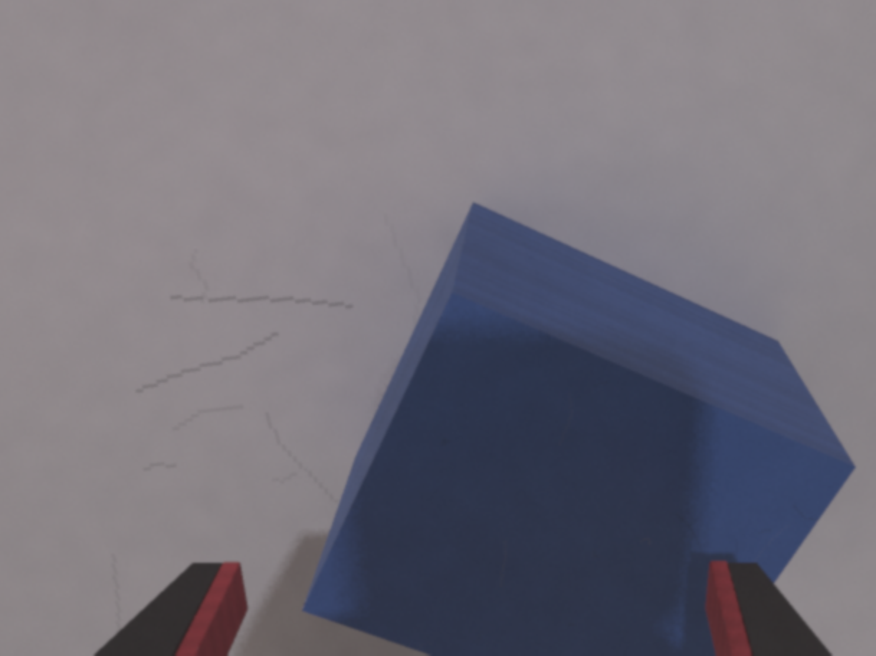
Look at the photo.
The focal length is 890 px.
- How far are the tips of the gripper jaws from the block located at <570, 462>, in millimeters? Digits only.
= 21
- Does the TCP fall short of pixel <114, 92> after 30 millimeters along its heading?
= yep
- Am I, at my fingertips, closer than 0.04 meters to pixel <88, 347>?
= nope
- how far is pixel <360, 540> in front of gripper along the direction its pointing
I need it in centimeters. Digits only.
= 1.1
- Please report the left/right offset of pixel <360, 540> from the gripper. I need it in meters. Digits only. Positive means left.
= 0.018
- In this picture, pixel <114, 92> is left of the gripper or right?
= left
